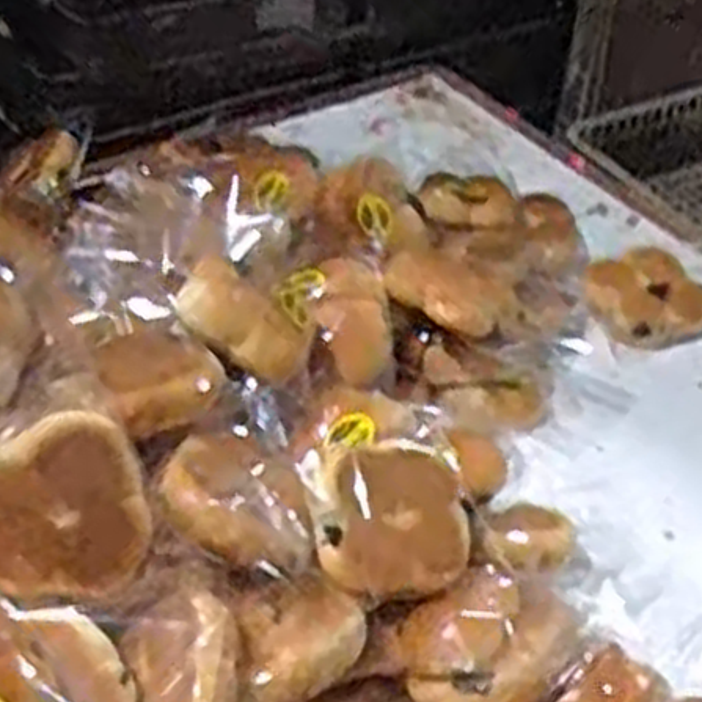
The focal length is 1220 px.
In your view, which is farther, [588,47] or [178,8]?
[588,47]

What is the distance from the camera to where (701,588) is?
92.0 centimetres

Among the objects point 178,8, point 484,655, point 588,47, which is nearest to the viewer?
point 484,655

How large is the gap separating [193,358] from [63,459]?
0.415 ft

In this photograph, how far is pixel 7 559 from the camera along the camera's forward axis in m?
0.74

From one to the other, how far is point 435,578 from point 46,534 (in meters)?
0.25

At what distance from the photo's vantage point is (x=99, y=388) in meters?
0.77

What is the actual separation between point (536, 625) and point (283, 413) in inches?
9.70

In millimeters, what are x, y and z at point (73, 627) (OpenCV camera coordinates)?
(-158, 158, 697)

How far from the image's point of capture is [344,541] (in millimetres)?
767

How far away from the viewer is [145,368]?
81.0 cm

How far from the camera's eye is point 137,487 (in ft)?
2.44

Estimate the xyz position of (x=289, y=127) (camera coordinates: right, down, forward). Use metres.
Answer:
(-0.070, -0.255, 1.405)

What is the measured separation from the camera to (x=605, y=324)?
1165 millimetres

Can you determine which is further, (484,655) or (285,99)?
(285,99)

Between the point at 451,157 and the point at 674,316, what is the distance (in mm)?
280

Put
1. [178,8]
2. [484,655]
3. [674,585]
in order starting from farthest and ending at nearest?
[178,8], [674,585], [484,655]

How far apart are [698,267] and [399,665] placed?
636mm

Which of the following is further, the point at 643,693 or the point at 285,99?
the point at 285,99

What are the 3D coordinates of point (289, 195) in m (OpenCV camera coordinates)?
(-0.055, -0.139, 1.098)

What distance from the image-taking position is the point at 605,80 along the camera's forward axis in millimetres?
1661

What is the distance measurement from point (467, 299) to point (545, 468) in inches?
6.16

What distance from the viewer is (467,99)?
1.50 m
